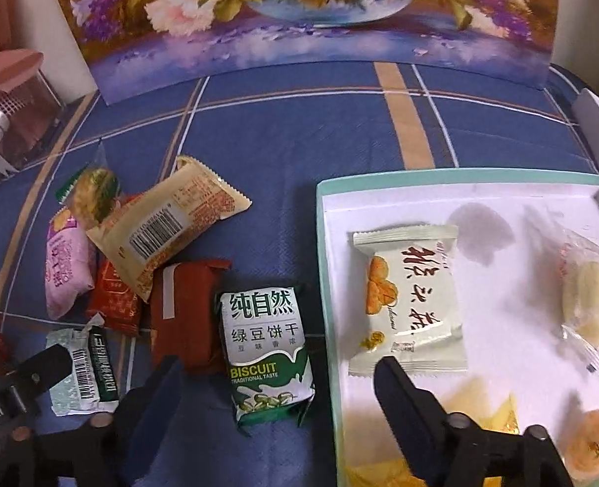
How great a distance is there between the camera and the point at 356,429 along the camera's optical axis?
0.14m

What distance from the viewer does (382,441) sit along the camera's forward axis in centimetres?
13.7

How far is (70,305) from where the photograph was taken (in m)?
0.18

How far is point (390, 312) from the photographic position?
152 millimetres

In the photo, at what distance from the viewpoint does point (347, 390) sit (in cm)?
15.3

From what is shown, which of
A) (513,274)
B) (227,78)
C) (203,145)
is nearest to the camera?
(513,274)

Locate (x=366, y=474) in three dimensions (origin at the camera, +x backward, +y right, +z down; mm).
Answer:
(-96, 30, 92)

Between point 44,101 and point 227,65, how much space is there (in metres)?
0.32

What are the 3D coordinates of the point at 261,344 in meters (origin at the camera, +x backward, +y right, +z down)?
(-0.142, -0.018, 0.049)

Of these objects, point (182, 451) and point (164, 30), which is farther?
point (164, 30)

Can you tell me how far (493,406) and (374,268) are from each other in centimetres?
11.5

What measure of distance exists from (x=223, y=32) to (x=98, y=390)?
36.0cm

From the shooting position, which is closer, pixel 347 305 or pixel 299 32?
pixel 347 305

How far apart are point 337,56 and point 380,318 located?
292 millimetres

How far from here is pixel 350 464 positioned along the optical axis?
0.435ft

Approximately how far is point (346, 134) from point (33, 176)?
0.42 metres

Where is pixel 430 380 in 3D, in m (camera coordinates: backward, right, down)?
(-0.149, 0.076, 0.076)

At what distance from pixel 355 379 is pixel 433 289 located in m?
0.07

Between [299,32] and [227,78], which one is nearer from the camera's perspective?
[299,32]

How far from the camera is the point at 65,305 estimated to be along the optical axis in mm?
182

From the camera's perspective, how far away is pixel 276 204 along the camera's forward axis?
21.8cm

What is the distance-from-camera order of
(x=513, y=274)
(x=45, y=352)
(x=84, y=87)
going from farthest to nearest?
(x=84, y=87) → (x=513, y=274) → (x=45, y=352)

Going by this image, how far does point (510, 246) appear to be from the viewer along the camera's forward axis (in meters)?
0.18
